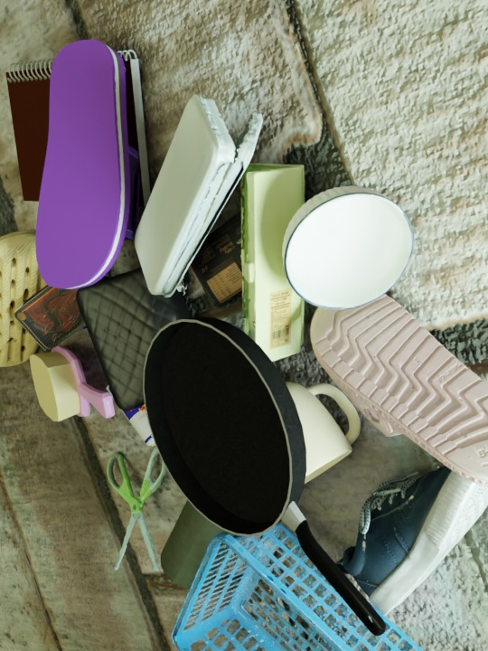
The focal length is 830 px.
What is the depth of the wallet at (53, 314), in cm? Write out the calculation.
Edges: (25, 330), (77, 290)
Actual span ≈ 8.2 cm
Span in the image = √((77 - 25)² + (330 - 290)²) = 66 px
Depth = focal length × actual span / span in the image = 830 × 8.2 / 66 = 103.1 cm
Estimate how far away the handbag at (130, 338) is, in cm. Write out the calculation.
Edges: (97, 282), (143, 404)
Actual span ≈ 15.3 cm
Span in the image = √((143 - 97)² + (404 - 282)²) = 130 px
Depth = focal length × actual span / span in the image = 830 × 15.3 / 130 = 97.7 cm
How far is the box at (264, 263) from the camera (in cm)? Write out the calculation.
Edges: (274, 165), (274, 361)
Actual span ≈ 19.5 cm
Span in the image = 361 - 165 = 196 px
Depth = focal length × actual span / span in the image = 830 × 19.5 / 196 = 82.6 cm
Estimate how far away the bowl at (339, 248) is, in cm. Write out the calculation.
Edges: (282, 247), (413, 247)
Actual span ≈ 12.1 cm
Span in the image = 413 - 282 = 131 px
Depth = focal length × actual span / span in the image = 830 × 12.1 / 131 = 76.7 cm
